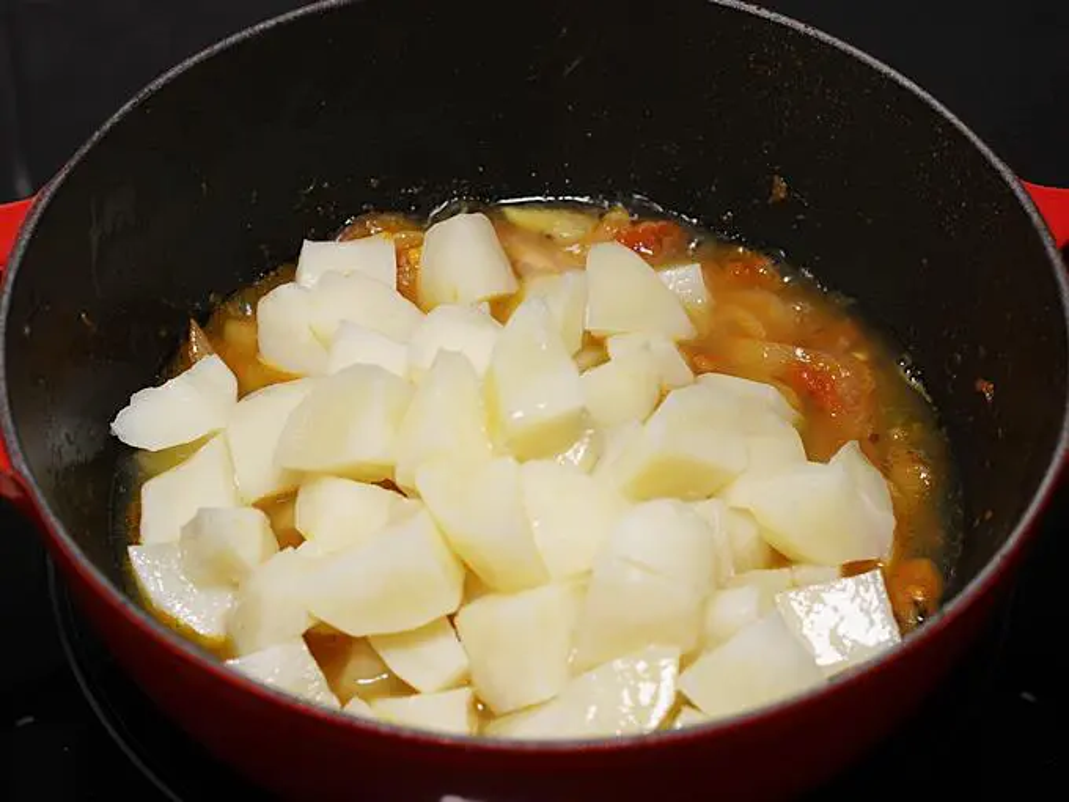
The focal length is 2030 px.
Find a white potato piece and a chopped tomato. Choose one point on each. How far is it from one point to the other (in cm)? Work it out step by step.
White potato piece: at (604, 700), depth ≈ 42.9 cm
Chopped tomato: at (653, 238), depth ≈ 58.1 cm
Offset in the image plane ≈ 11.1 cm
Depth offset = 58.1 - 42.9 = 15.2 cm
Distance = √(offset in the image plane² + depth offset²) = √(11.1² + 15.2²) = 18.8 cm
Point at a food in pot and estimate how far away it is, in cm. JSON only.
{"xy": [540, 480], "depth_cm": 46.5}
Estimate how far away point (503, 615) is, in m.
0.45
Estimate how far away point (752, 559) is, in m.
0.48
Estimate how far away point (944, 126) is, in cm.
51.2
